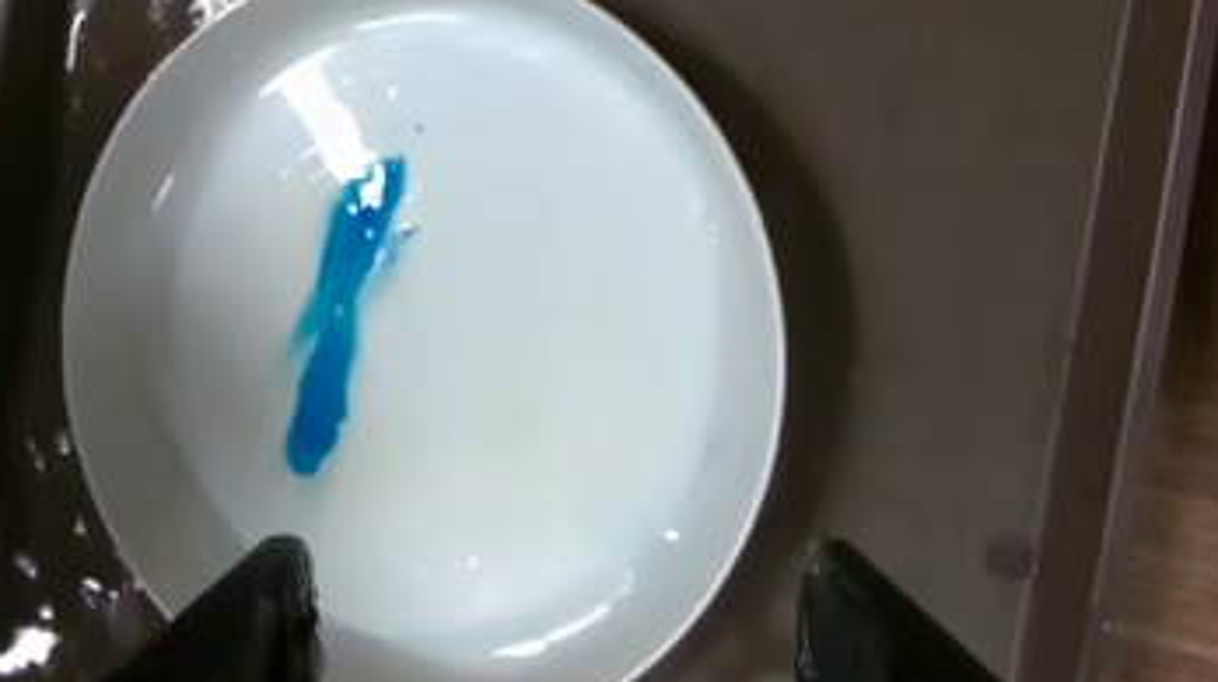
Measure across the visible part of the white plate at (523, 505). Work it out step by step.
True span ≈ 18.5 cm
Edges: (122, 123), (733, 557)
Apparent span = √((733 - 122)² + (557 - 123)²) = 749 px
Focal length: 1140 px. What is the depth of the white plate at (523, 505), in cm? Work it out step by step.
Distance = focal length × true span / apparent span = 1140 × 18.5 / 749 = 28.2 cm
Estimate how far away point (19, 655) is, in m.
0.322
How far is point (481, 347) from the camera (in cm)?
27.8
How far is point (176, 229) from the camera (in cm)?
30.0
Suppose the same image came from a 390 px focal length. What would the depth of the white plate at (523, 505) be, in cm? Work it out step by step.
Distance = focal length × true span / apparent span = 390 × 18.5 / 749 = 9.6 cm
